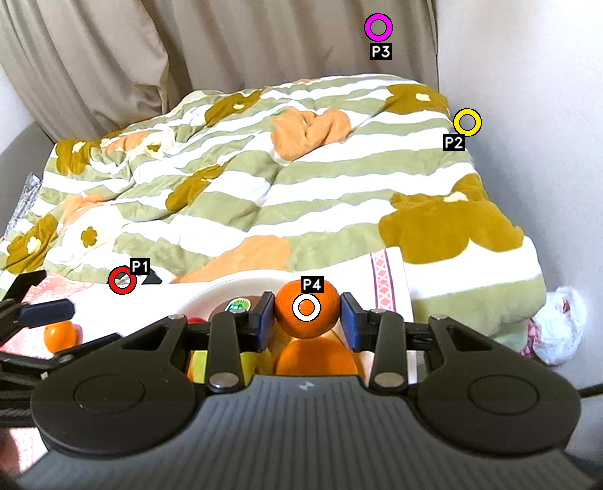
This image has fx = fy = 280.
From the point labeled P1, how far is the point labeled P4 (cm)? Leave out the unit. 54.1
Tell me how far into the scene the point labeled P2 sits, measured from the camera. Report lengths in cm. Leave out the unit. 79.9
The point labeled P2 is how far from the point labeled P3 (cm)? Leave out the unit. 55.4
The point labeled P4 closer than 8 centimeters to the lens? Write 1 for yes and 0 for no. 0
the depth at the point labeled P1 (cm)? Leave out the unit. 49.9
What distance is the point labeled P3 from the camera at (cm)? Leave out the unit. 91.8
